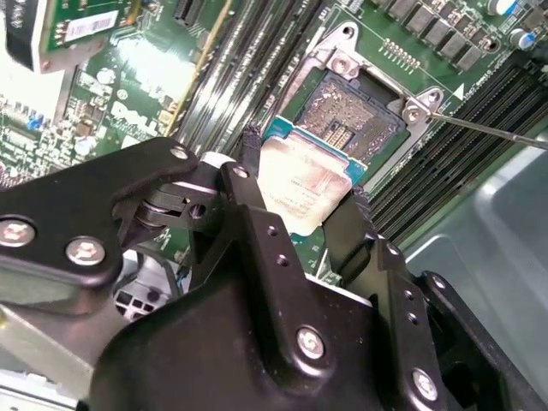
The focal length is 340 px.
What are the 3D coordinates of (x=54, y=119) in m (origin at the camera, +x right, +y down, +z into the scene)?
(-0.123, -0.047, 0.189)

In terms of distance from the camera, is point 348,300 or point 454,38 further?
point 454,38

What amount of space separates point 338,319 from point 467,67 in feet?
0.469

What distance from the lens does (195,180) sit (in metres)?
0.103

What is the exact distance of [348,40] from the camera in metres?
0.159

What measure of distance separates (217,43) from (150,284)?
0.682 feet

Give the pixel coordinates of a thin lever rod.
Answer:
(488,132)

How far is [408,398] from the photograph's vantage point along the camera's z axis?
0.062m

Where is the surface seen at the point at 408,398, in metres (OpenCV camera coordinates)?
(0.025, 0.036, 0.062)

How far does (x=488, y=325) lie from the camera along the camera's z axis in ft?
0.527

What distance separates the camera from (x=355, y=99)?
0.568 ft

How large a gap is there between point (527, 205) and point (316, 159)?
121 mm

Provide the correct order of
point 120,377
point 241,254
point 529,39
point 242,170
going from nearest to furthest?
point 120,377 < point 241,254 < point 242,170 < point 529,39

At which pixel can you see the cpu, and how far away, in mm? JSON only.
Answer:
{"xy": [304, 184], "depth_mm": 145}

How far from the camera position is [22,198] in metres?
0.064

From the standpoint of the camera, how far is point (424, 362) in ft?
0.238

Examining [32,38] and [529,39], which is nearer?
[32,38]

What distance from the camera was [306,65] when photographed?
0.167 meters

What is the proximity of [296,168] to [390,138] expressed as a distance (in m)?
0.073
